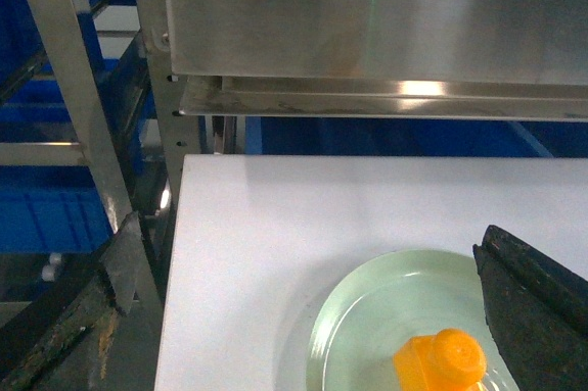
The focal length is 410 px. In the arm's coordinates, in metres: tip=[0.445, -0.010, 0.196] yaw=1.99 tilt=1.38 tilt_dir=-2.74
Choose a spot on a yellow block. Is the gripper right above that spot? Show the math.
Yellow block: pixel (442, 362)
Where the gripper would land: below the picture
Gap right in the picture ~ 0.081 m
Gap up in the picture ~ 0.021 m
Picture right, in the arm's axes = (cos(yaw), sin(yaw)) = (cos(1.99), sin(1.99)) = (-0.407, 0.913)
Picture up, in the arm's axes = (-sin(yaw), cos(yaw)) = (-0.913, -0.407)
Move = gap right * picture right + gap up * picture up = 0.081 * (-0.407, 0.913) + 0.021 * (-0.913, -0.407) = (-0.052, 0.065) m
Goal = tip + move = (0.445, -0.010) + (-0.052, 0.065) = (0.393, 0.055) m
Distance to move = sqrt((-0.052)**2 + 0.065**2) = 0.083 m
Lined up (within 0.02 m)? 0.083 >= 0.02, so no
